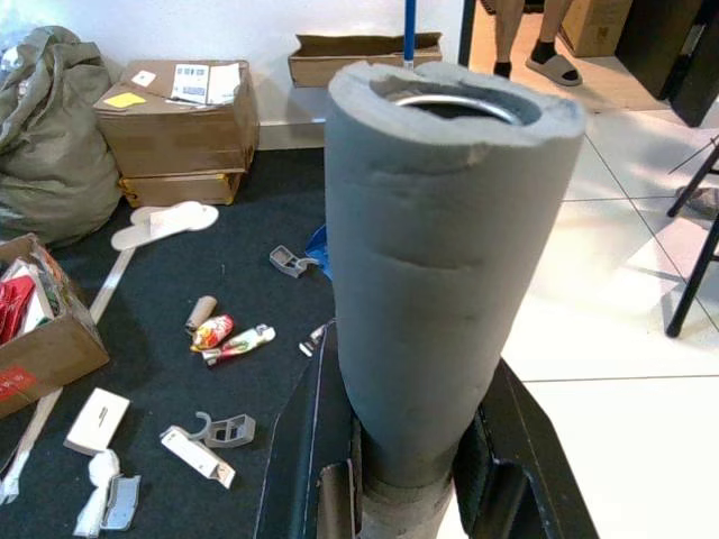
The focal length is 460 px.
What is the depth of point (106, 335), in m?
1.064
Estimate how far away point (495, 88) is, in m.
0.066
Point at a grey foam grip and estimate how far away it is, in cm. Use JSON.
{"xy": [443, 207], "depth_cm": 5.6}
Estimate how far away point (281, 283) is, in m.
1.144
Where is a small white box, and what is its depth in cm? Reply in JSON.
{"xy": [93, 429], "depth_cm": 85.8}
